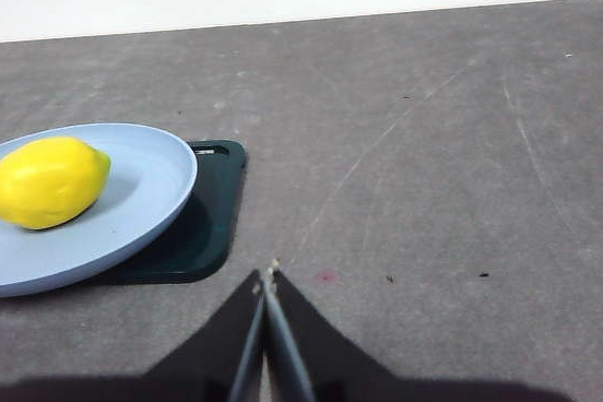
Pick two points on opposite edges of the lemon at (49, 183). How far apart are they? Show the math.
True span: about 5.7 cm
Edges: (26, 143), (69, 219)
Apparent span = sqrt((69 - 26)^2 + (219 - 143)^2) = 87 px
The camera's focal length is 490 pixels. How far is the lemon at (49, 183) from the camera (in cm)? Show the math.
Depth = focal length * true span / apparent span = 490 * 5.7 / 87 = 32.1 cm
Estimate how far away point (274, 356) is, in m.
0.109
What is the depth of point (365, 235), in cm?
31.9
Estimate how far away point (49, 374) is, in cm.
25.3
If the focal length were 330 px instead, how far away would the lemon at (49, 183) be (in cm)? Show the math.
Depth = focal length * true span / apparent span = 330 * 5.7 / 87 = 21.6 cm
